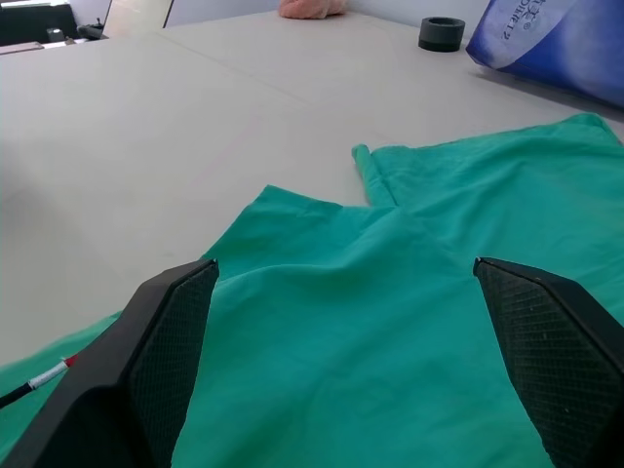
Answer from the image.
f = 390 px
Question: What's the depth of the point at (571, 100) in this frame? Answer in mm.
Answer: ~415 mm

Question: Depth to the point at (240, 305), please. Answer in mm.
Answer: ~170 mm

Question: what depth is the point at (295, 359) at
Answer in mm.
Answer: ~159 mm

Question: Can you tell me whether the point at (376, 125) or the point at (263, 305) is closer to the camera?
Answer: the point at (263, 305)

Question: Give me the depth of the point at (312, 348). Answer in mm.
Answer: ~164 mm

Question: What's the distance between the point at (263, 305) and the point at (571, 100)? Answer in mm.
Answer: ~427 mm

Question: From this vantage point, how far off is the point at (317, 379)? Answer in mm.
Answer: ~153 mm

